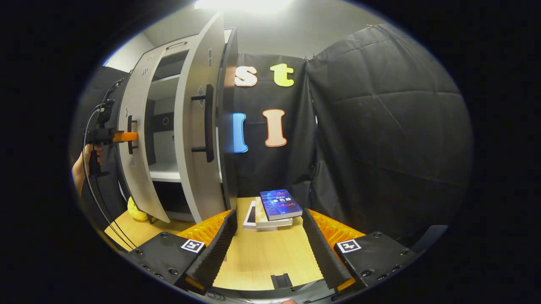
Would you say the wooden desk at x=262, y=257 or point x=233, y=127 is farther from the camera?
Seen from the camera, of the wooden desk at x=262, y=257 and point x=233, y=127 the further one is point x=233, y=127.

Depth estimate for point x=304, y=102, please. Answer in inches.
The z-distance from the camera to point x=304, y=102 is 40.3 inches.

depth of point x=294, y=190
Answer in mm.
The distance from the camera to point x=294, y=190 is 1105 millimeters.

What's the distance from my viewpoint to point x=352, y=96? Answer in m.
The estimated depth of point x=352, y=96 from the camera is 0.576 meters.

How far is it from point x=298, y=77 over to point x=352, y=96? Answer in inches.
The Euclidean distance from point x=298, y=77 to point x=352, y=96 measures 24.8 inches.

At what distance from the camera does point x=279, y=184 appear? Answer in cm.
In camera coordinates, point x=279, y=184 has a depth of 109.3 centimeters.

